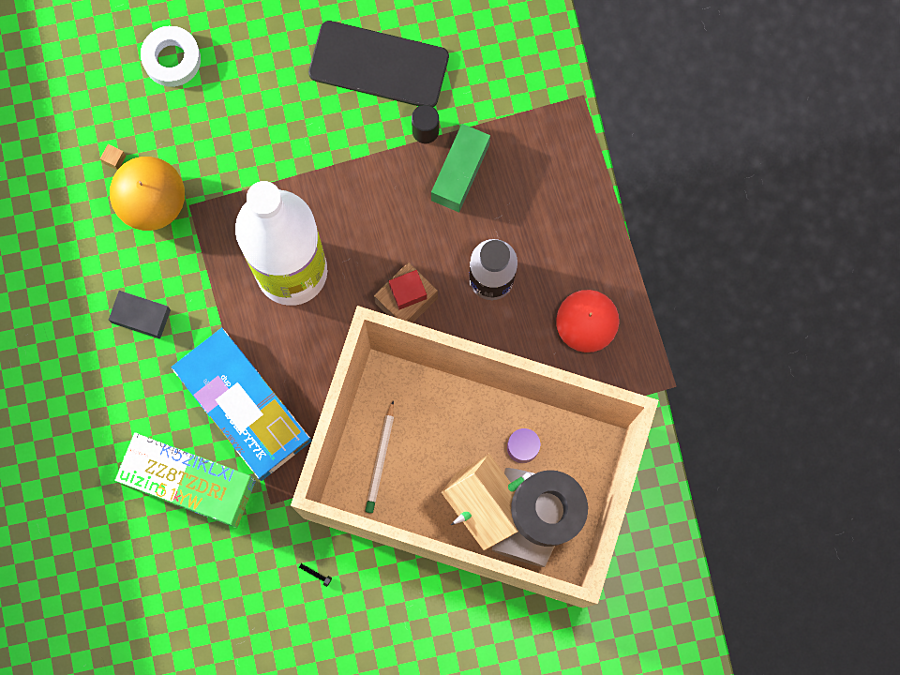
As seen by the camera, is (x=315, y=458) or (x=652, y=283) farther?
(x=652, y=283)

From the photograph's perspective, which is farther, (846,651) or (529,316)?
(846,651)

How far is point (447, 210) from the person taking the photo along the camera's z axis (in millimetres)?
1846

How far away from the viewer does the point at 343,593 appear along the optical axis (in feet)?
5.82

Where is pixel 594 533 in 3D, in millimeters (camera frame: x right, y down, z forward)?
(149, 201, 1778)

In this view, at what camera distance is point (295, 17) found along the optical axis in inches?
74.16

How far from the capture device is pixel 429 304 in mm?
1816

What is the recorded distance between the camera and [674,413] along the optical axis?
2.69 meters

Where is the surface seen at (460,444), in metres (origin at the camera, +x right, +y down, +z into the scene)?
(0.011, 0.111, 1.799)

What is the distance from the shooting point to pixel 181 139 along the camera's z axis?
1.86 m

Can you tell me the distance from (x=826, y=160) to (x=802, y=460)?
0.48m

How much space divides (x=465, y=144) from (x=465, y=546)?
0.42m

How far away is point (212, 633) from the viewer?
1.77 metres

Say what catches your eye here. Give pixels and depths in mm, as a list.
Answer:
- block (483, 501): 1671 mm
- box (186, 480): 1741 mm

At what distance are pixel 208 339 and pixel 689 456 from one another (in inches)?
43.06

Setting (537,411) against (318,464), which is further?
(537,411)

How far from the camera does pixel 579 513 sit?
166.8 cm

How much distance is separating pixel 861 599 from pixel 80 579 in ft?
4.37
